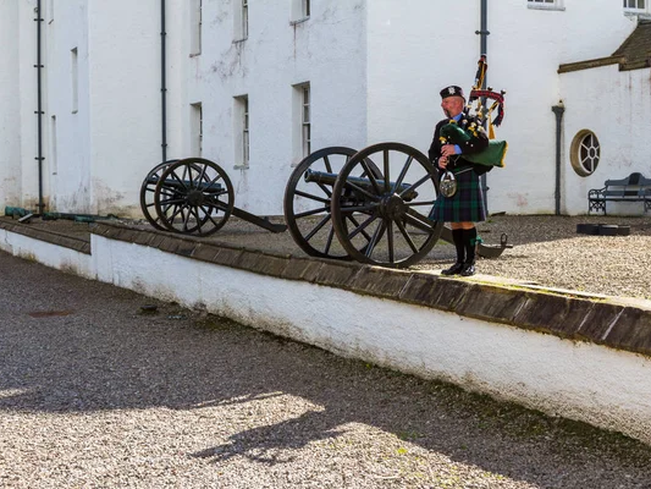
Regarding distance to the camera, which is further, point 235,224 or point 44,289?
point 235,224

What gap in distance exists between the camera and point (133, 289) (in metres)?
12.6

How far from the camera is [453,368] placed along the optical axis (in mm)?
6300

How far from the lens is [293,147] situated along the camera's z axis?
19352 mm

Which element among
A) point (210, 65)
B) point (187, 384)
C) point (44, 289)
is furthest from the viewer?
point (210, 65)

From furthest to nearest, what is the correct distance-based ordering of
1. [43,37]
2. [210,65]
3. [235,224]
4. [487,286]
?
[43,37] → [210,65] → [235,224] → [487,286]

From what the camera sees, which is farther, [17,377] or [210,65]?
[210,65]

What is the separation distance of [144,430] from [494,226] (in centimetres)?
974

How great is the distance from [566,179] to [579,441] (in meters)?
14.2

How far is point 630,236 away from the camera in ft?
40.5

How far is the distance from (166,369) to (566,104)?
12796 millimetres

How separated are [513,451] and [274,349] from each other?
3368 millimetres

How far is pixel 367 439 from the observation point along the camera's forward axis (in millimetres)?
5404

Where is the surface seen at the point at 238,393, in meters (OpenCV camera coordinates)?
(-0.56, 0.96, 6.70)

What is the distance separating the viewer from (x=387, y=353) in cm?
700

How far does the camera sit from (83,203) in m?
24.1

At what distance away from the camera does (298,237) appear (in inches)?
322

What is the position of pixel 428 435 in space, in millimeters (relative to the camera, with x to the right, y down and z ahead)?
(543, 1011, 5455)

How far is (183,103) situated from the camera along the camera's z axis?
949 inches

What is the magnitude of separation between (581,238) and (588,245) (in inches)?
37.2

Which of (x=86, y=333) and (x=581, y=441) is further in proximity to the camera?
(x=86, y=333)

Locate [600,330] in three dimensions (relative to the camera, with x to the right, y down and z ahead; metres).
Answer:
(1.35, 0.42, 5.06)

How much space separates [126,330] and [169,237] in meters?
1.89
